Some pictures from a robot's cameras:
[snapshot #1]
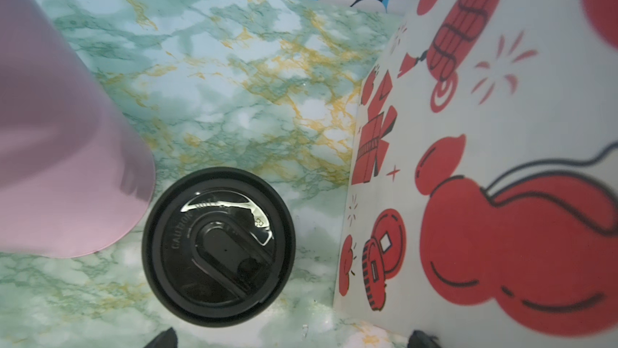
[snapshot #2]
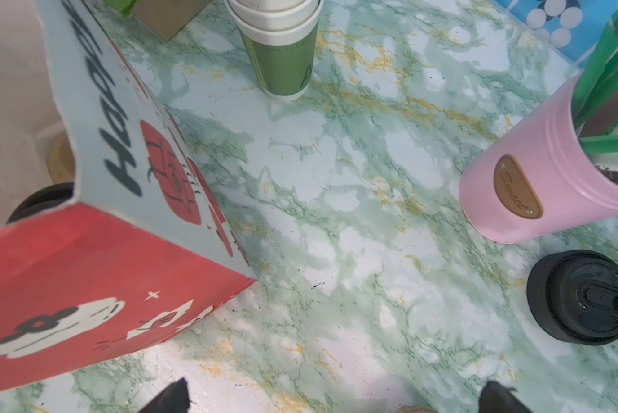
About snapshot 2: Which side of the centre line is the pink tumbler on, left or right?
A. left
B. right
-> B
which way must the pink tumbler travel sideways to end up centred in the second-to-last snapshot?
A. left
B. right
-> B
